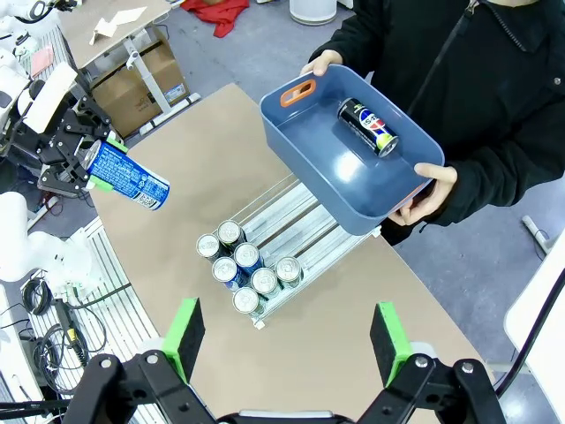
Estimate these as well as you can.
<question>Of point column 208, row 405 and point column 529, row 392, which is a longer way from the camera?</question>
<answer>point column 529, row 392</answer>
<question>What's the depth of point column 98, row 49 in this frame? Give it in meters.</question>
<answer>1.28 meters</answer>
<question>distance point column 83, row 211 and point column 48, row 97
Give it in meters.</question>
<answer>1.98 meters</answer>
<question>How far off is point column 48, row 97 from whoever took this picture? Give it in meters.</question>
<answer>0.24 meters</answer>
